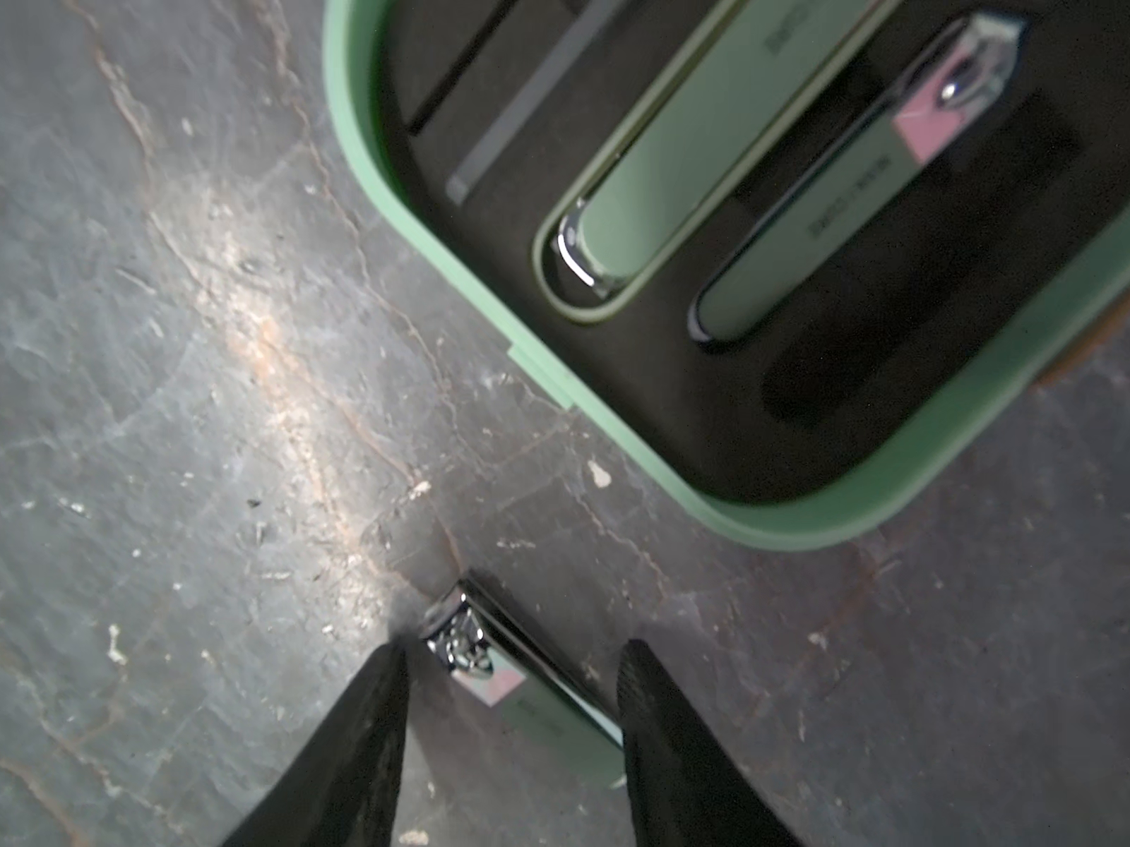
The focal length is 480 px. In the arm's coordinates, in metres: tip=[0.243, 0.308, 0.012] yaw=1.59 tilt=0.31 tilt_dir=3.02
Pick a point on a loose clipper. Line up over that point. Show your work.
Loose clipper: pixel (508, 690)
Spot straight below the gripper: (516, 683)
Offset right in the image ≈ -0.001 m
Offset up in the image ≈ -0.001 m
Image right, in the arm's axes = (cos(yaw), sin(yaw)) = (cos(1.59), sin(1.59)) = (-0.019, 1.000)
Image up, in the arm's axes = (-sin(yaw), cos(yaw)) = (-1.000, -0.019)
Move = offset right * image right + offset up * image up = -0.001 * (-0.019, 1.000) + (-0.001) * (-1.000, -0.019) = (0.001, -0.001) m
Target = tip + move = (0.243, 0.308) + (0.001, -0.001) = (0.244, 0.307) m
Length of the move = sqrt(0.001^2 + (-0.001)^2) = 0.001 m
Already lined up (within 0.02 m)? 0.001 < 0.02, so yes
